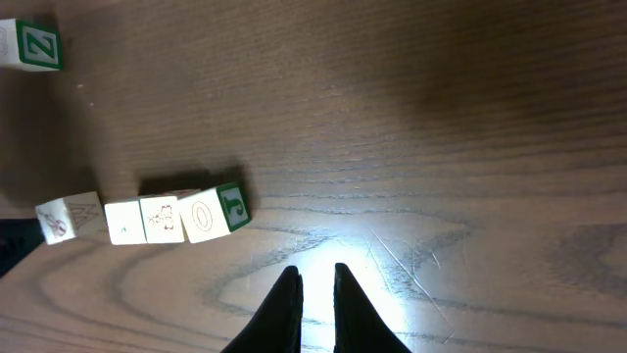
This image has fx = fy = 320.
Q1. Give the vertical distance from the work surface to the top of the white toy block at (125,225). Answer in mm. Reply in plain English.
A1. Its top is 30 millimetres up.

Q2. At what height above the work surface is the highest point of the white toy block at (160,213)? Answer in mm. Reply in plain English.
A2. It reaches 29 millimetres.

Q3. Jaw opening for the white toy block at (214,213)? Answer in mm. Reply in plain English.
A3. 29 millimetres or so.

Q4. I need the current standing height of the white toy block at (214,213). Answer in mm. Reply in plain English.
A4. It stands 30 millimetres high.

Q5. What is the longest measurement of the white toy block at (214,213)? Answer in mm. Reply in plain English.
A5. Around 41 millimetres long.

